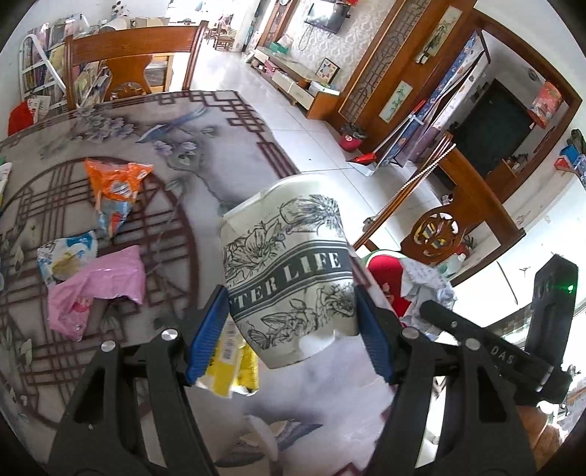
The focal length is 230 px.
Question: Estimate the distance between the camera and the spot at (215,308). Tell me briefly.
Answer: 99 mm, roughly.

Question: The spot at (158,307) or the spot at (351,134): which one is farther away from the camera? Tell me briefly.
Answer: The more distant is the spot at (351,134).

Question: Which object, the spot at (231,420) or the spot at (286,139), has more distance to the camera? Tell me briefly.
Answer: The spot at (286,139) is further.

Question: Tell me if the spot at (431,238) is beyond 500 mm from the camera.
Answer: Yes

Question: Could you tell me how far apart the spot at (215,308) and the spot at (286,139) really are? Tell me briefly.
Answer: About 2042 mm apart.

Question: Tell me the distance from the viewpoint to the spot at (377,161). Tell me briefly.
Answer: I'd say 2105 mm.

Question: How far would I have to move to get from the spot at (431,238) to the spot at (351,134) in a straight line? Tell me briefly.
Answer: The distance is about 1792 mm.

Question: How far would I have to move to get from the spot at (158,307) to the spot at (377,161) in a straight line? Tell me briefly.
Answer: It's about 2299 mm.

